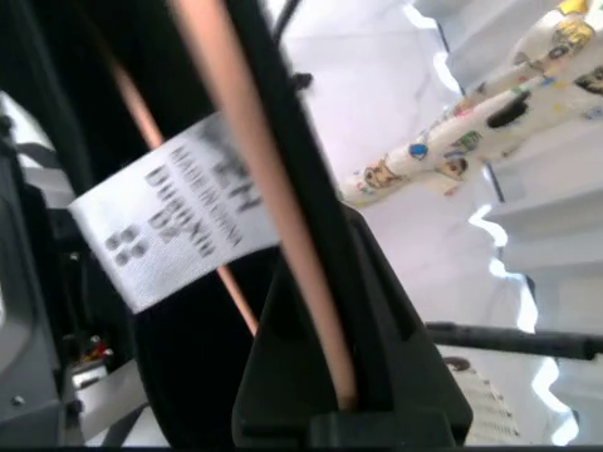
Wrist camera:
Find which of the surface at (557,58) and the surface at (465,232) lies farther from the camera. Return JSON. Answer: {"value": "surface at (465,232)"}
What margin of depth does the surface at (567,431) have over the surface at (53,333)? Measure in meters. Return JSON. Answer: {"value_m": 1.07}
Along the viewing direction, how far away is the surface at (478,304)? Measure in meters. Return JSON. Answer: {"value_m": 1.29}
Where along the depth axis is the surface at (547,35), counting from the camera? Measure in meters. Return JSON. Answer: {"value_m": 0.39}
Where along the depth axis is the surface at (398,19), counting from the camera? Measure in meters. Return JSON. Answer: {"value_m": 1.33}
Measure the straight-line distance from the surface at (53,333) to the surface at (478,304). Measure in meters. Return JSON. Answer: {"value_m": 1.26}
